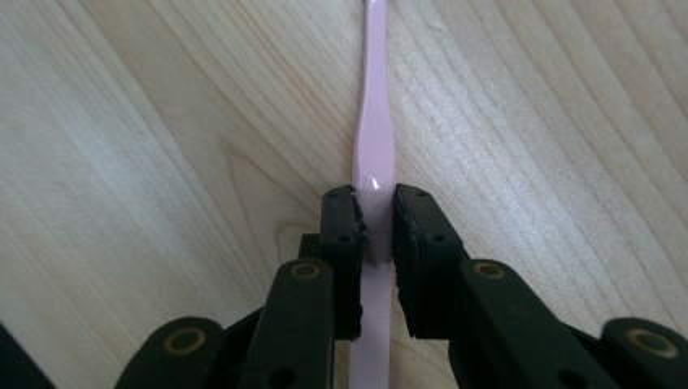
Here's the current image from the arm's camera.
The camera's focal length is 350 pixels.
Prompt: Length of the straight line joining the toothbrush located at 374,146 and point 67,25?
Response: 104mm.

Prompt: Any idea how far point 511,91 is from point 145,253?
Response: 129mm.

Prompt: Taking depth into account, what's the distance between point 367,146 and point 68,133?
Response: 97mm.

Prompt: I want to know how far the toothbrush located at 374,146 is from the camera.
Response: 95mm.

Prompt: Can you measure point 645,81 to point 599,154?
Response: 25mm.

